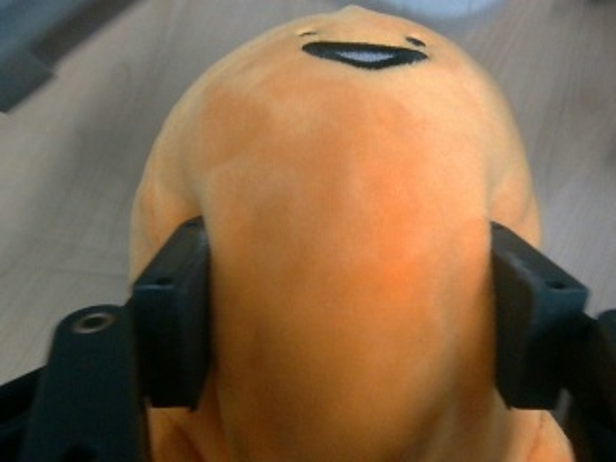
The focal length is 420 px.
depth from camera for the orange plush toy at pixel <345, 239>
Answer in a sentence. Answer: The orange plush toy at pixel <345, 239> lies at roughly 0.078 m from the camera.
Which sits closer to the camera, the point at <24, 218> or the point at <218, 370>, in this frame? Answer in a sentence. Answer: Of the point at <24, 218> and the point at <218, 370>, the lower depth value goes to the point at <218, 370>.
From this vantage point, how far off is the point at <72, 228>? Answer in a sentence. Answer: The camera is separated from the point at <72, 228> by 0.207 m.
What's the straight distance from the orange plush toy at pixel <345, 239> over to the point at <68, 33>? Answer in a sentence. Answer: The actual distance between the orange plush toy at pixel <345, 239> and the point at <68, 33> is close to 0.229 m.
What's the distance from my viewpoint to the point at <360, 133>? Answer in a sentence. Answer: The z-distance from the camera to the point at <360, 133> is 0.083 m.
